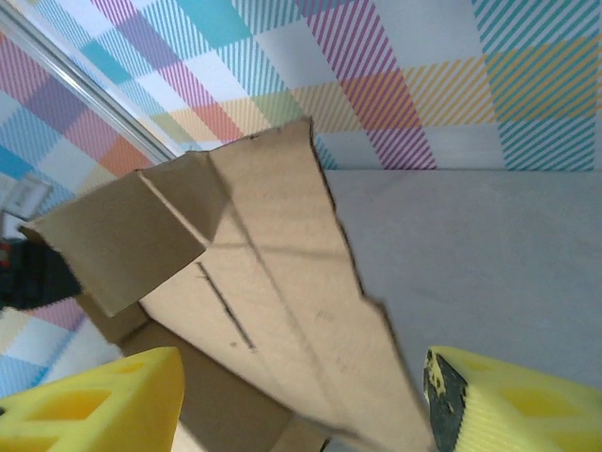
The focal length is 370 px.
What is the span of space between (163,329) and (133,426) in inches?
13.12

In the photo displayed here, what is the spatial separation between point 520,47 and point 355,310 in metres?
0.354

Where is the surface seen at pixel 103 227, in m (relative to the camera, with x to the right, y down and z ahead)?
(-0.078, 0.000, 0.149)

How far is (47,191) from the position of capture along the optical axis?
0.363m

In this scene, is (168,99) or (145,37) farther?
(168,99)

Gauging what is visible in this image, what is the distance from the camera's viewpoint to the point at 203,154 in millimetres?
119

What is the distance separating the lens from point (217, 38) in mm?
508

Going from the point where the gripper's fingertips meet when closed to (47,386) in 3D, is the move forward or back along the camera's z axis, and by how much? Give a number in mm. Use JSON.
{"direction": "back", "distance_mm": 22}

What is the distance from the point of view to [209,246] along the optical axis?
0.162m

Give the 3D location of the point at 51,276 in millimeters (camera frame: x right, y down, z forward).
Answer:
(-237, 47, 354)

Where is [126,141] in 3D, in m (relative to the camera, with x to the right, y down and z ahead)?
(-0.408, -0.205, 0.882)

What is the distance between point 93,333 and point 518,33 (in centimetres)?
84.4

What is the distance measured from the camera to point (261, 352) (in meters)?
0.188

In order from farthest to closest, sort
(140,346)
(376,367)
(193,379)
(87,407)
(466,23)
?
(140,346)
(466,23)
(193,379)
(376,367)
(87,407)

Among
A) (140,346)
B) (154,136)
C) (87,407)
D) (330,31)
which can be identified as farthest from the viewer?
(154,136)

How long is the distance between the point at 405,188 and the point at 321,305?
1.478 feet

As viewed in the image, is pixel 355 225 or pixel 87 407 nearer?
pixel 87 407

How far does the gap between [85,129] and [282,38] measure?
579mm

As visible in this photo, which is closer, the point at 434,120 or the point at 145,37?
the point at 434,120

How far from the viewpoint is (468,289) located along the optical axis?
0.405 metres

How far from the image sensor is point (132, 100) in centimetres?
78.6

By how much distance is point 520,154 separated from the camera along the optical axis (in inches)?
17.14

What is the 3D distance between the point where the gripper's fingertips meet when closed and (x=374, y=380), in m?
0.035

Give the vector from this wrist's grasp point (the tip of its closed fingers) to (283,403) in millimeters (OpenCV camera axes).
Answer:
(-9, 65, 117)

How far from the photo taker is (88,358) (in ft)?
2.339

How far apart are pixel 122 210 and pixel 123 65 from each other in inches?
25.67

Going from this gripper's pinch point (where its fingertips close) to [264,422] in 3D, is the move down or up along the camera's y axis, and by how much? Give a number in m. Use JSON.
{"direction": "down", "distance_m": 0.079}
